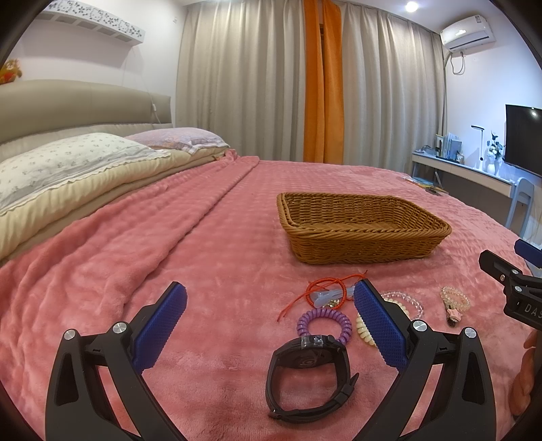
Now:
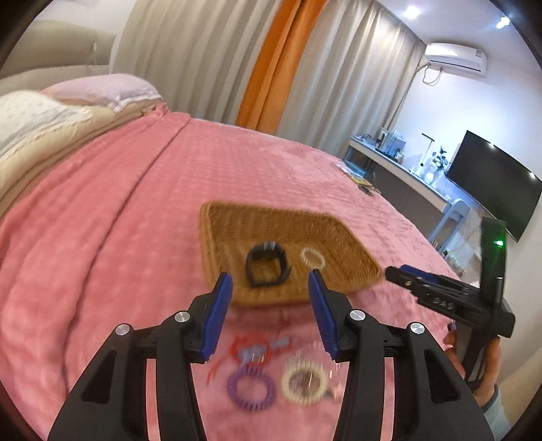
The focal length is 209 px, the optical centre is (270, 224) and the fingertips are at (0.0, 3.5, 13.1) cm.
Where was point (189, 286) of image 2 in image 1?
[270, 252]
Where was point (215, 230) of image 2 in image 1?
[293, 214]
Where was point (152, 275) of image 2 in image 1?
[235, 247]
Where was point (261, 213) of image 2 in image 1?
[331, 198]
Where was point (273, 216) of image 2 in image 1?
[342, 200]
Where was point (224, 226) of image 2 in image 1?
[300, 211]
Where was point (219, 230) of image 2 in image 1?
[296, 214]
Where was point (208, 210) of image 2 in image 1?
[283, 197]
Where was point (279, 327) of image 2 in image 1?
[355, 278]
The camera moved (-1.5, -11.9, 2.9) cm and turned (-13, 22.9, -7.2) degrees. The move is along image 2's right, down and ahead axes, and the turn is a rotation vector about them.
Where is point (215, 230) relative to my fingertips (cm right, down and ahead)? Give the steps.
Same point in image 1: (293, 214)
Lens distortion: small
Without the rotation = (293, 214) rotated by (13, -22.9, 7.2) degrees = (211, 161)
Disparity in y = 161 − 230 = -69 px
Pixels from centre = 161 − 224 = -63 px
Depth = (focal length × move down − pixels from centre × move ahead) ÷ disparity = (209 × (-11.9) − (-63) × 2.9) ÷ (-69) = (-2487.1 − (-182.7)) ÷ (-69) = -2304.4 ÷ (-69) = 33.4 cm
Right of the camera ≈ -9.0 cm
Down from the camera ≈ 0.9 cm
Offset = (right, down, depth) − fingertips = (-9.0, 0.9, 33.4) − (0.0, 3.5, 13.1) = (-9.0, -2.6, 20.3) cm
Would closing now pinch that exact spot? no
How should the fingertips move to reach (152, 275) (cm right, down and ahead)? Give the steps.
Same point in image 1: (235, 247)
Lens distortion: too large to triangulate
Depth by eye ≈ 24.5 cm
Right of the camera ≈ -16.1 cm
Down from the camera ≈ 6.9 cm
Offset = (right, down, depth) − fingertips = (-16.1, 6.9, 24.5) − (0.0, 3.5, 13.1) = (-16.1, 3.4, 11.4) cm
Would closing now pinch that exact spot? no
